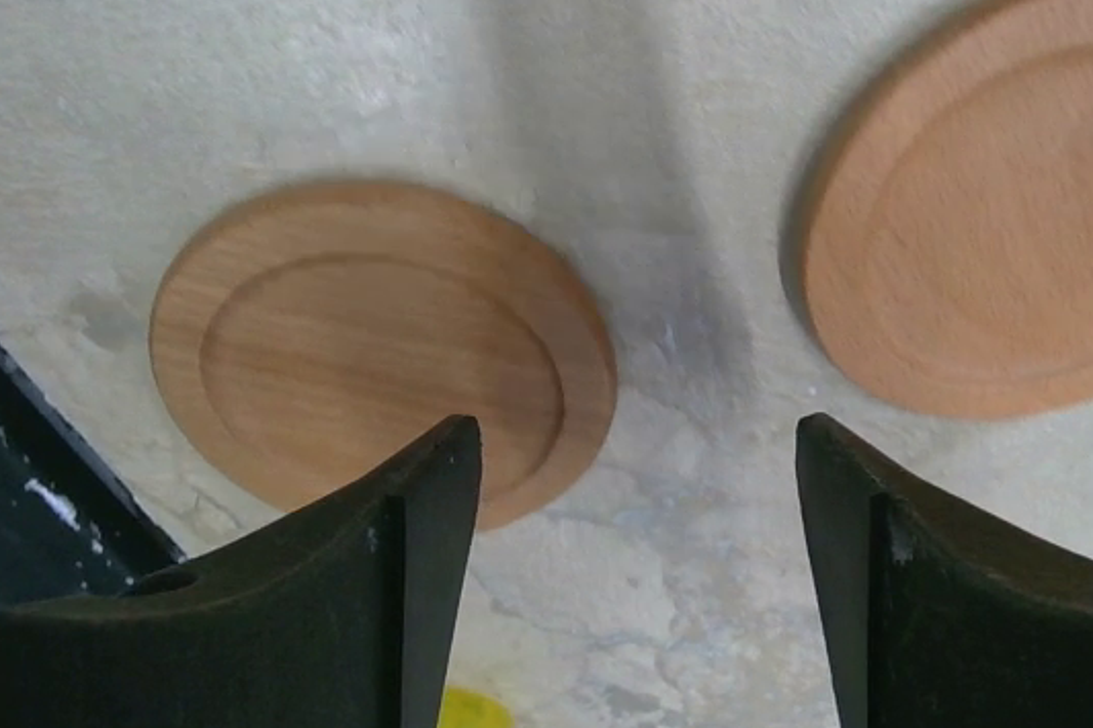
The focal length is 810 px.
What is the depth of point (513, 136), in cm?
13.4
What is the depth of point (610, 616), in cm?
22.3
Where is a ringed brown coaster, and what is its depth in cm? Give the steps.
Position in the image: (335, 316)
Edges: (152, 326), (615, 373)
Size in pixels = √((615 − 152)² + (373 − 326)²) = 465 px
Real size ≈ 8.6 cm
Distance = focal length × real size / size in pixels = 810 × 8.6 / 465 = 15.0 cm
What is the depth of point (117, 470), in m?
0.18
